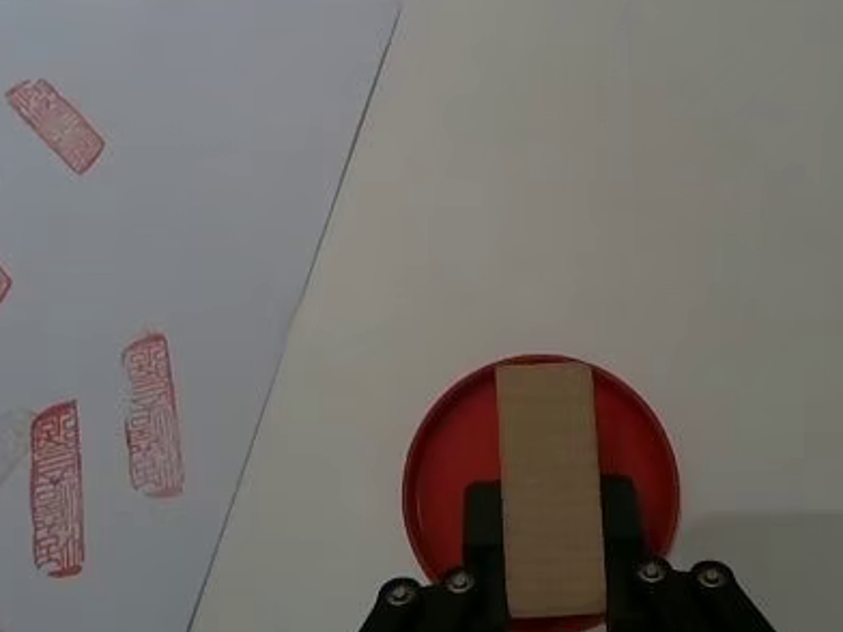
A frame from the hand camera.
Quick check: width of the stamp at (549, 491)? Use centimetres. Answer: 1.8
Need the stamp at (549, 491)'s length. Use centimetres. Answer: 4.5
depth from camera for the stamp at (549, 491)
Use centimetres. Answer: 15.7
